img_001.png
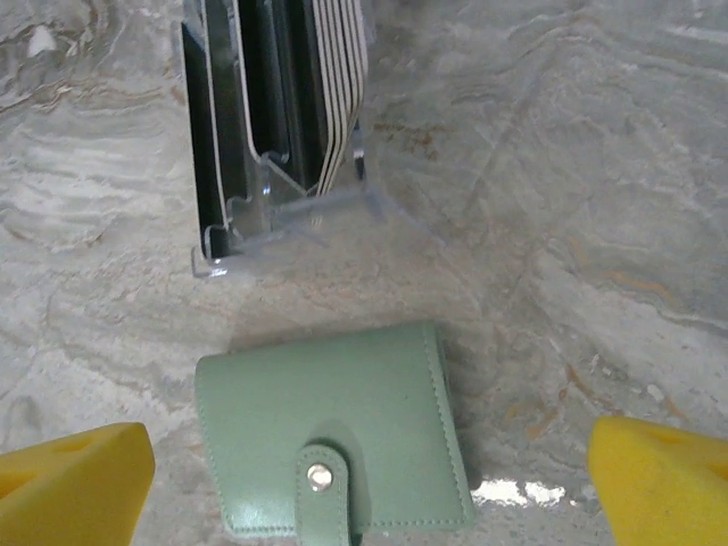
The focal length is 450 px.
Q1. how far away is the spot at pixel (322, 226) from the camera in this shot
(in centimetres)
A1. Close to 19.2 centimeters.

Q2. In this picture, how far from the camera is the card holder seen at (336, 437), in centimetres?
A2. Close to 16.3 centimeters.

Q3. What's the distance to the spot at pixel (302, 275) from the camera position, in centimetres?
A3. Close to 19.4 centimeters.

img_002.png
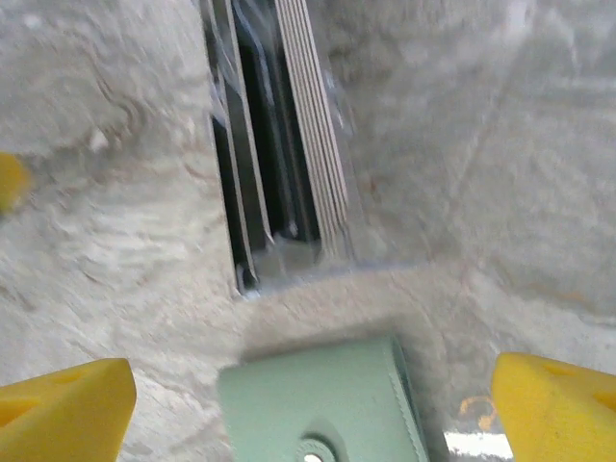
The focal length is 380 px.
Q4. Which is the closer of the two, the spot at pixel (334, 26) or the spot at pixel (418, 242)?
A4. Going with the spot at pixel (418, 242).

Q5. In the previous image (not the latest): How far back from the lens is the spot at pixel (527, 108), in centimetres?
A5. Its depth is about 16.6 centimeters.

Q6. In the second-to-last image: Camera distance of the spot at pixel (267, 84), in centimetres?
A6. Looks like 14.5 centimeters.

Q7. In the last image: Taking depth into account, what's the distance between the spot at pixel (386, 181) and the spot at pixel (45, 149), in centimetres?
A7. About 32.5 centimeters, straight-line.

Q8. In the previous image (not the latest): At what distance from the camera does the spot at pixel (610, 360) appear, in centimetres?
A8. The spot at pixel (610, 360) sits about 15.3 centimeters away.

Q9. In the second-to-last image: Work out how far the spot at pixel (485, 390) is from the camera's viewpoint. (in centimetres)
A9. The camera is 16.6 centimeters from the spot at pixel (485, 390).

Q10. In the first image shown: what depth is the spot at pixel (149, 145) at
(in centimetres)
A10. Its depth is about 22.6 centimeters.

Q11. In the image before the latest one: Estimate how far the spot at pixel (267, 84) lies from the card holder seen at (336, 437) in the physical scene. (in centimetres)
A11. Somewhere around 12.5 centimeters.

